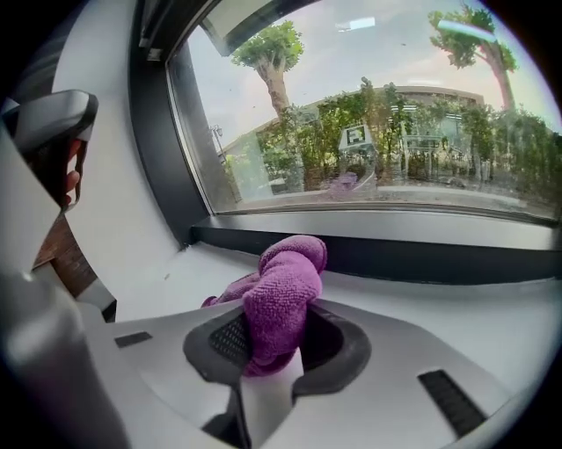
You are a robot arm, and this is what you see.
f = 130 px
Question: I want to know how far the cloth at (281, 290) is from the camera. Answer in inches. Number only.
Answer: 3.0

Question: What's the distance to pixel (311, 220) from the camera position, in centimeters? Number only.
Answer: 16.7

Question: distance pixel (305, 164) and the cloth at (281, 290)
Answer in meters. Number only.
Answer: 0.195

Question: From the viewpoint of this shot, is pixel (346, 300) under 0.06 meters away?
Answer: no

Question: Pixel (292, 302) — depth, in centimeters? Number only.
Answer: 7.3

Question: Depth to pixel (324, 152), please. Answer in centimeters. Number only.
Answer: 18.1

